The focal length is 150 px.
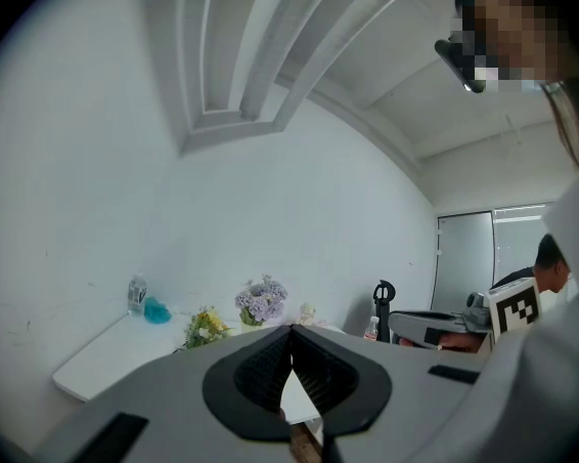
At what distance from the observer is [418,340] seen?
0.126m

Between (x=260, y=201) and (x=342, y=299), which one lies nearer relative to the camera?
(x=260, y=201)

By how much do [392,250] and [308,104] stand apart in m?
1.521

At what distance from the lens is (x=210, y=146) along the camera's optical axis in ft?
2.584

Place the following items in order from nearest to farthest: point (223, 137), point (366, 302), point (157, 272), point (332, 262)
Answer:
point (157, 272) < point (223, 137) < point (332, 262) < point (366, 302)

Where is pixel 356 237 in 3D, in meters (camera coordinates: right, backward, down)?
(0.521, -1.148, 0.039)

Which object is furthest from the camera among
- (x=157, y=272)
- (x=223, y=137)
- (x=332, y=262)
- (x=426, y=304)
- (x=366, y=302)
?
(x=426, y=304)

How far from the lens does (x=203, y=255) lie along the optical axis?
28.29 inches

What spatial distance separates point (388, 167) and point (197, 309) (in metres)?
2.081

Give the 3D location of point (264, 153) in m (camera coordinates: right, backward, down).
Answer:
(-0.154, -0.916, -0.492)

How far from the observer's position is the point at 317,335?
8.5 cm

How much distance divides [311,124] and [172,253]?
51.01 inches

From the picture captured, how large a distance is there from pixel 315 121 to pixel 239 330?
1.531 m

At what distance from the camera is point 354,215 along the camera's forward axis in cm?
116.2

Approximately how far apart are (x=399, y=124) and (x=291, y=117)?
1871 millimetres

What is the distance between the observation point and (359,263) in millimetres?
1135

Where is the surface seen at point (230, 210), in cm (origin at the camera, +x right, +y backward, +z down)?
(-31.5, -80.1, -11.6)

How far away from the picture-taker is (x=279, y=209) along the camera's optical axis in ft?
3.002

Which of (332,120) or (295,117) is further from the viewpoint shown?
(332,120)

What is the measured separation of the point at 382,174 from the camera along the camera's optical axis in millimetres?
1409

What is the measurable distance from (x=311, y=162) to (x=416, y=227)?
1614 millimetres

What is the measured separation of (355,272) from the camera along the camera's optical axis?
1.111 metres

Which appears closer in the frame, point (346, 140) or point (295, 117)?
point (295, 117)
